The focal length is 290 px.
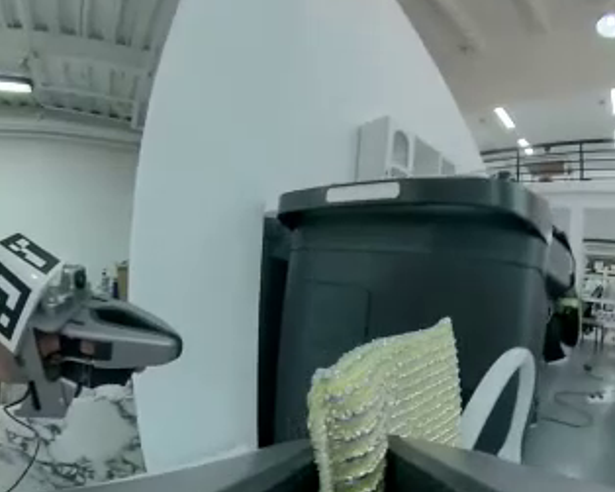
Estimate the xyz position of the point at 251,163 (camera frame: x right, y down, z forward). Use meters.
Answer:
(-0.114, -0.166, 0.602)

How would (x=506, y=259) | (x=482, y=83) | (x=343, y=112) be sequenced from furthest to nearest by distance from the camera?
(x=482, y=83), (x=343, y=112), (x=506, y=259)

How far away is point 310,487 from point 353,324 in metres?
0.42

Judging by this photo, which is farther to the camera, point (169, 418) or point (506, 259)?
point (169, 418)

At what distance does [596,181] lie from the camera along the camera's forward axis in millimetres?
3555

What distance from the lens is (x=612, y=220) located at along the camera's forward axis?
348.4 cm

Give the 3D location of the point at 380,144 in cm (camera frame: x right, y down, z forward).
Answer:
(45.7, -66.8, 184.8)

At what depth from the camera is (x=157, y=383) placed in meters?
0.49

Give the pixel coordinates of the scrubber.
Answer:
(373, 418)

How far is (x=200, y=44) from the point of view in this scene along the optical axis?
533mm

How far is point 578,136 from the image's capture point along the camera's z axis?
382.8 cm

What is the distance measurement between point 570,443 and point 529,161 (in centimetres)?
510.7

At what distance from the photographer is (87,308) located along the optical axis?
246 mm

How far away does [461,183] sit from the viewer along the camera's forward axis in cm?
34.5

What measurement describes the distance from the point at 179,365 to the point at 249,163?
412mm

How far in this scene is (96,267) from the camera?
3005mm

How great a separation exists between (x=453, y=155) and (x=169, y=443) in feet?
9.83

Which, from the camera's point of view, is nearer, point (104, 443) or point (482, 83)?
point (104, 443)
